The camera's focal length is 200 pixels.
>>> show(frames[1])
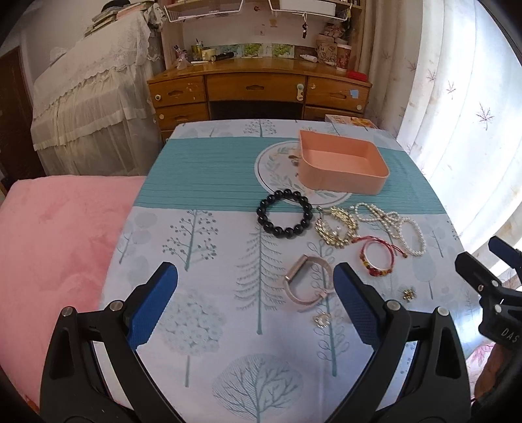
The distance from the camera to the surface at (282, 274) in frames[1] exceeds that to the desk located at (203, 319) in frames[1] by four centimetres.
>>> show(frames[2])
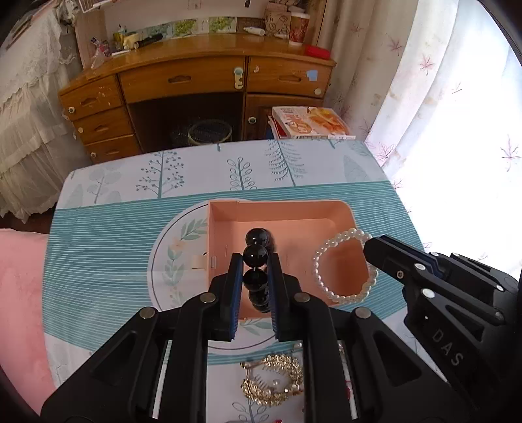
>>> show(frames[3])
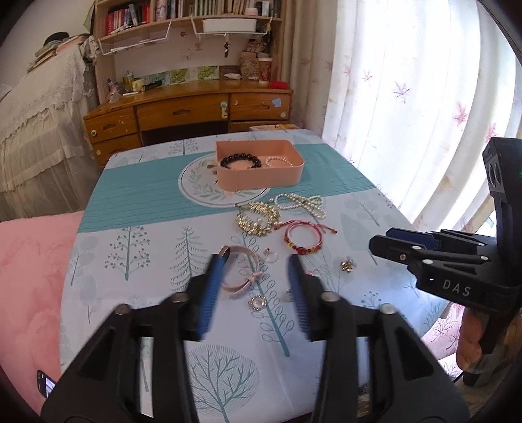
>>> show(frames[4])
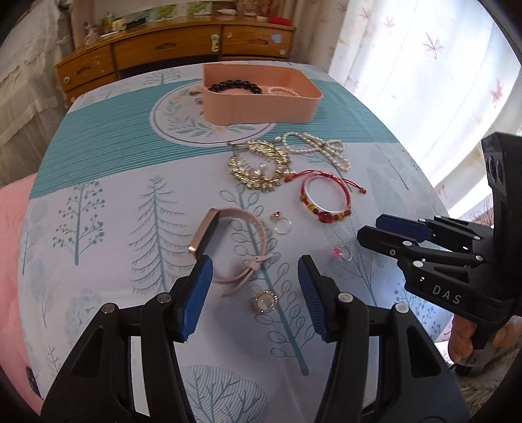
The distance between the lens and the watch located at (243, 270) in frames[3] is twenty-six centimetres.
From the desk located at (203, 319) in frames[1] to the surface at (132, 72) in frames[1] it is one hundred twenty-seven centimetres.
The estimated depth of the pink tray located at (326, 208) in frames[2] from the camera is twenty-five centimetres.
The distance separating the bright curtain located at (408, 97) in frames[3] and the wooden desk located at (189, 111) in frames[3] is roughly ninety-three centimetres.
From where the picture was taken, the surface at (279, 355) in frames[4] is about twelve centimetres away.
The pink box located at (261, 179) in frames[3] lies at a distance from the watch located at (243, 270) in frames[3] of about eighteen centimetres.
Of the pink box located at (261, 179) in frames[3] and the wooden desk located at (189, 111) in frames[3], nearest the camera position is the pink box.
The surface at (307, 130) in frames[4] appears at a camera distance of twenty-seven centimetres.
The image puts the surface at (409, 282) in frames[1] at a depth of twenty-two centimetres.
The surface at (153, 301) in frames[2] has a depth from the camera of twenty centimetres.
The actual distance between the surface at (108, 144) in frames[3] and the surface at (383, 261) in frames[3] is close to one hundred twenty-seven centimetres.
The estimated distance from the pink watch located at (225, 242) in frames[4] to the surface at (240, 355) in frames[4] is ten centimetres.
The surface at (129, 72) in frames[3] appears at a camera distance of one hundred centimetres.
